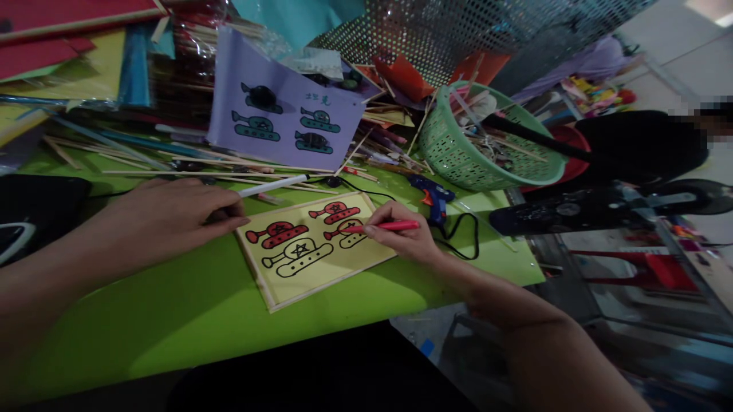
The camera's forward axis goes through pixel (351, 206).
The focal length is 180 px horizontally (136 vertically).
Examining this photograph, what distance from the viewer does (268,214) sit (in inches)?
9.39

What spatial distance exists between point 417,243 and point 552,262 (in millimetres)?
485

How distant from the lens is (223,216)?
210 millimetres

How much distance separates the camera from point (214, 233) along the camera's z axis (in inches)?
7.19

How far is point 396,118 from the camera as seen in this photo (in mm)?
344

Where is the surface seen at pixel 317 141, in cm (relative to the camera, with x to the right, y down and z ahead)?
(-4.9, -12.5, 26.2)

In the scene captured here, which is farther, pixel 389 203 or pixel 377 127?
pixel 377 127

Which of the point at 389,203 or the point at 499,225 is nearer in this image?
the point at 389,203

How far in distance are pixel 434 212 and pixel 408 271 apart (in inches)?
5.48

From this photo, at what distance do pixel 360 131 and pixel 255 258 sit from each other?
0.320 meters

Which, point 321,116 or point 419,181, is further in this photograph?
point 419,181

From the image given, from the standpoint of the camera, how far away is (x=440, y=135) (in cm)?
31.8

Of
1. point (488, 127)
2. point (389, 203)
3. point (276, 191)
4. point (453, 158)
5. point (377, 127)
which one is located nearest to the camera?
point (389, 203)

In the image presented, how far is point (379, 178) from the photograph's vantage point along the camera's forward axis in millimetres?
332

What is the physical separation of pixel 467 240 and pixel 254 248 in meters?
0.359

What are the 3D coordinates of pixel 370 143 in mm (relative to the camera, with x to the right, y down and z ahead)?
(36, -159, 349)

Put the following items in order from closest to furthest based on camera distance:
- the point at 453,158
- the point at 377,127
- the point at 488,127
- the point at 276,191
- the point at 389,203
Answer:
the point at 389,203
the point at 276,191
the point at 453,158
the point at 377,127
the point at 488,127

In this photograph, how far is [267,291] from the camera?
203 millimetres

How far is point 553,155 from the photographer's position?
0.386m

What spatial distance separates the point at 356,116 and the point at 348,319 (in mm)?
366

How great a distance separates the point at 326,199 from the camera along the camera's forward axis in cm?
27.4

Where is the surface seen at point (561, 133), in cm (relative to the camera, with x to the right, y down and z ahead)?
(103.5, -47.8, 89.6)

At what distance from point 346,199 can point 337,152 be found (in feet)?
0.322
